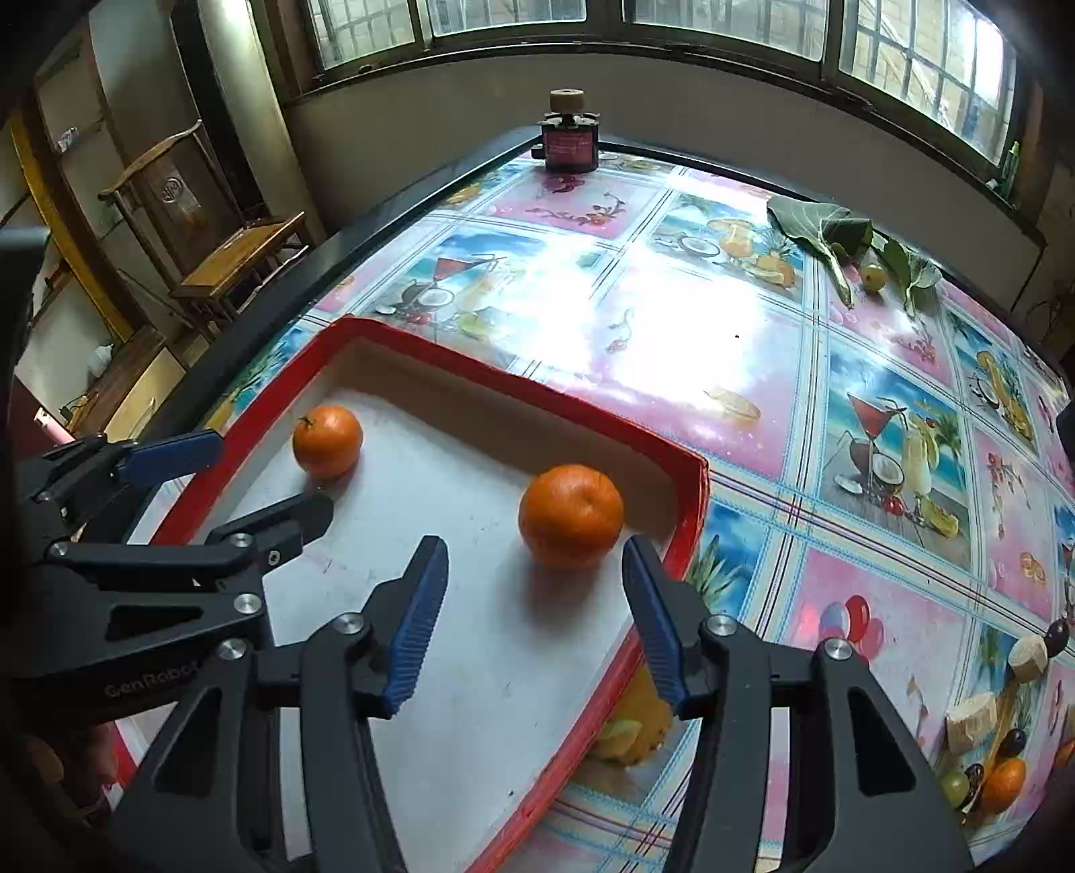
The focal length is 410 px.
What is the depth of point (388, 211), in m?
0.335
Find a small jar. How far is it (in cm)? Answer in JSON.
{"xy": [569, 131], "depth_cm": 32.2}
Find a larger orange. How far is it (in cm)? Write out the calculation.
Pixel: (572, 508)
Opposite edges: (519, 516), (623, 516)
Apparent size = 623 − 519 = 104 px
Real size ≈ 3.5 cm
Distance = focal length × real size / apparent size = 410 × 3.5 / 104 = 13.8 cm
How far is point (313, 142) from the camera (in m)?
1.235
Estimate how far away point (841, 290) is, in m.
0.235
